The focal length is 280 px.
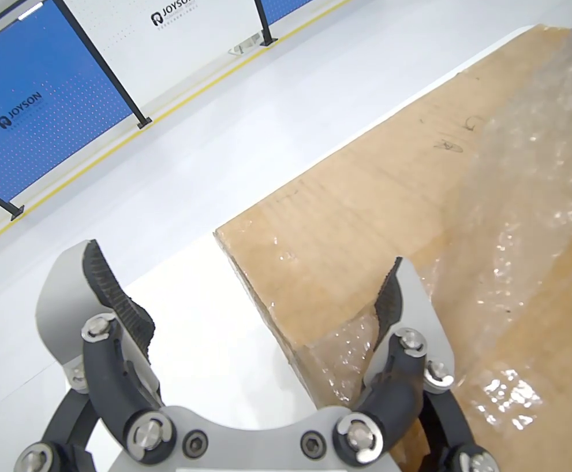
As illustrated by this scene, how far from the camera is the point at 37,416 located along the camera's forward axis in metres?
0.988

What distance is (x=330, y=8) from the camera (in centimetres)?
286.6

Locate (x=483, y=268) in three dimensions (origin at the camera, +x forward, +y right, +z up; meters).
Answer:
(0.126, 0.086, -0.014)

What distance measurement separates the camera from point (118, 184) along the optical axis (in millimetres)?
1942

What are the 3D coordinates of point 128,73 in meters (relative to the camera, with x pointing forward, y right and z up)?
(2.221, -1.326, 1.387)

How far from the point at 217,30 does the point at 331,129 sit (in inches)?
66.60

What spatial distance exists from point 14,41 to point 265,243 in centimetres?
281.9

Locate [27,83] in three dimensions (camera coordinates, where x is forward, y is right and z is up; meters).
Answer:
(1.854, -1.966, 1.184)

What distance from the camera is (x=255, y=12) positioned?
99.82 inches

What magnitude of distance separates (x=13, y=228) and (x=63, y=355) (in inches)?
117.89

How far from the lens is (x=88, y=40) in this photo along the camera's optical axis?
1.943 meters

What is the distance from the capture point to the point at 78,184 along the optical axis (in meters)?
2.145

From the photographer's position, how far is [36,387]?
1.073m

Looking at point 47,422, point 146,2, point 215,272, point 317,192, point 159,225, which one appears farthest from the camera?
point 146,2

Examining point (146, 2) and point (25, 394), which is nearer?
point (25, 394)

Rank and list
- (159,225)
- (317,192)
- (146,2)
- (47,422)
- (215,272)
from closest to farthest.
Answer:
1. (317,192)
2. (215,272)
3. (47,422)
4. (159,225)
5. (146,2)

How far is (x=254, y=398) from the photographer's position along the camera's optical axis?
9.87 inches

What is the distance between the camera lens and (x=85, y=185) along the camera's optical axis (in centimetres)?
209.6

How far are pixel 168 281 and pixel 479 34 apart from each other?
2.457m

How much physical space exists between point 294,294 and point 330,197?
0.066 metres

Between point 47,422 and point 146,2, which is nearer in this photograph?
point 47,422

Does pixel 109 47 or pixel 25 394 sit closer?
pixel 25 394

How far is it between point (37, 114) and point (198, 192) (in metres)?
1.704
